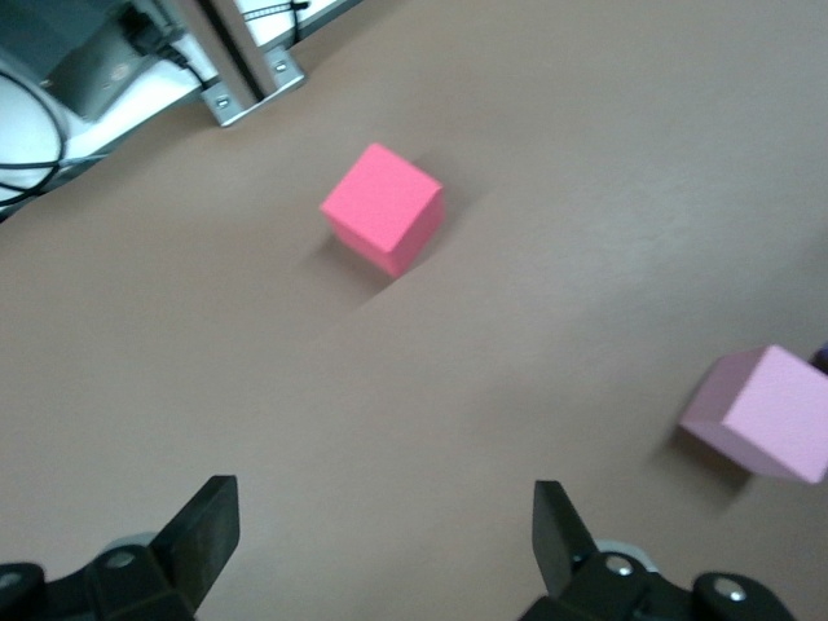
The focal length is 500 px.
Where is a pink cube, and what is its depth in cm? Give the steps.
Location: (383, 210)
Opposite edges: (344, 178), (427, 240)
Size in pixels = √((427 - 344)² + (240 - 178)²) = 104 px
Physical size ≈ 7.7 cm
Distance from the camera = focal length × physical size / size in pixels = 500 × 7.7 / 104 = 37.0 cm
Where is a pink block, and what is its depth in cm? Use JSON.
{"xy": [760, 406], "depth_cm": 29.6}
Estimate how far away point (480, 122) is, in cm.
41.4
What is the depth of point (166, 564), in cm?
11.3
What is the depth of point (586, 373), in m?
0.368
